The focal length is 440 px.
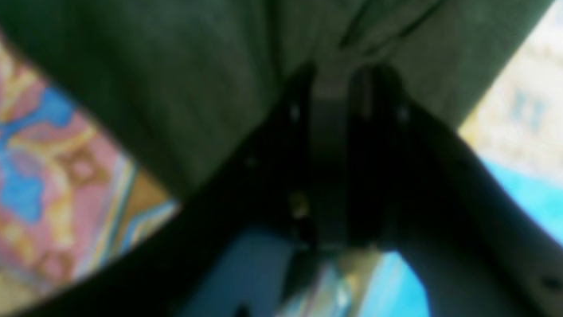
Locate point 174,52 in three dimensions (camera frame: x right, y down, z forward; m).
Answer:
(-0.028, -0.029, 0.122)

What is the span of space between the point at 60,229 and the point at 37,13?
67mm

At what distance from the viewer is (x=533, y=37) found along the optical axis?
0.10 metres

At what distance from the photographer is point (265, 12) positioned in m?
0.11

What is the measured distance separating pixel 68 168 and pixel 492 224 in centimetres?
12.9

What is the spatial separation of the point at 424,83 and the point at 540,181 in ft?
0.14

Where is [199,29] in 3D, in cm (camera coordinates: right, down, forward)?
(-2.1, -3.4, 11.9)

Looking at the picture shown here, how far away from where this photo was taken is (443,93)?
0.11m

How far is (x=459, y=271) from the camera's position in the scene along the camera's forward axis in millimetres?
69

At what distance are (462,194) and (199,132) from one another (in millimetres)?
77

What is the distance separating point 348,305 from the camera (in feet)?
0.43

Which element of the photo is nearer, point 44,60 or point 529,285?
point 529,285

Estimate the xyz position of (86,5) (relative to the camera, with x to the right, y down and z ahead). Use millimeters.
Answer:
(-53, -43, 126)

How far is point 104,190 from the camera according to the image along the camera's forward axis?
5.72 inches

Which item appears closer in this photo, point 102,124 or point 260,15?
point 260,15

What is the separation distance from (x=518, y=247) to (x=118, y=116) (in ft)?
0.36

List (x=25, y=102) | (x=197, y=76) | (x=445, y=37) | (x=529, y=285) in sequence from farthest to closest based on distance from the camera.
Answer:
(x=25, y=102), (x=197, y=76), (x=445, y=37), (x=529, y=285)

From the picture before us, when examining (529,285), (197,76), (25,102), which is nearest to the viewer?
(529,285)

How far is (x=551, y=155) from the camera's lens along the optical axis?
0.353 feet

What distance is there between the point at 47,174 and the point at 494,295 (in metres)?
0.14

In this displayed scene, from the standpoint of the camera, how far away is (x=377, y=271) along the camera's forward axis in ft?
0.41

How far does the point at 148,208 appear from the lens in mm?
140

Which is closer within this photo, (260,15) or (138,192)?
(260,15)
